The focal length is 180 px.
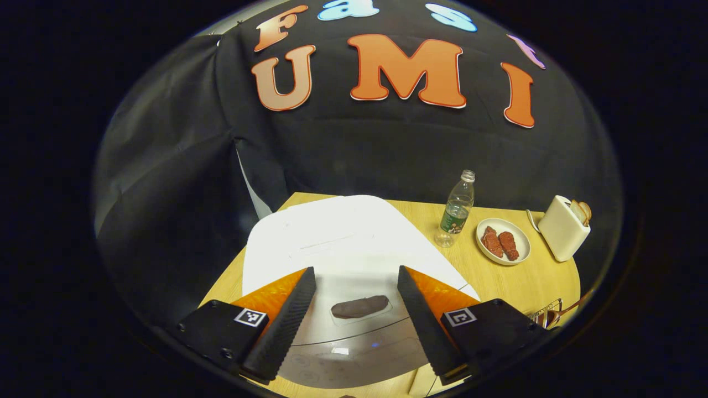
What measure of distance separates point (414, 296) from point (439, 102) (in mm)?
577

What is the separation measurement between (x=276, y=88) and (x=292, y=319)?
0.803m

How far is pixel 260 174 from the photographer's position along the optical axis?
2.907ft

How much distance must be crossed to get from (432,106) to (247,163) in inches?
36.48

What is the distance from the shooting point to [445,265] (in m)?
0.163

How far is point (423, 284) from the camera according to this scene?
4.34 inches

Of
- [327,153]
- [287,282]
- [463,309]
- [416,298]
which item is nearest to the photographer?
[463,309]

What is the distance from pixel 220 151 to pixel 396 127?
31.98 inches

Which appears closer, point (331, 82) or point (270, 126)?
point (331, 82)

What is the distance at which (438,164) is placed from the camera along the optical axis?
22.05 inches

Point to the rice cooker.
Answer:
(343, 242)

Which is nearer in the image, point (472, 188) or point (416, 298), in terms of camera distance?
point (416, 298)

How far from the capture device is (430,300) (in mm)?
88

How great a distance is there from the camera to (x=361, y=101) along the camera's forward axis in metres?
0.491

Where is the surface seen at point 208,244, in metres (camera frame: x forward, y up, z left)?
(0.625, -0.240, 0.721)

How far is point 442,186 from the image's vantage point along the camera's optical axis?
60.7 cm

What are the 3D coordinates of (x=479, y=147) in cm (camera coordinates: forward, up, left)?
(47.3, 21.3, -43.2)

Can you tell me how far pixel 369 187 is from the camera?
27.78 inches
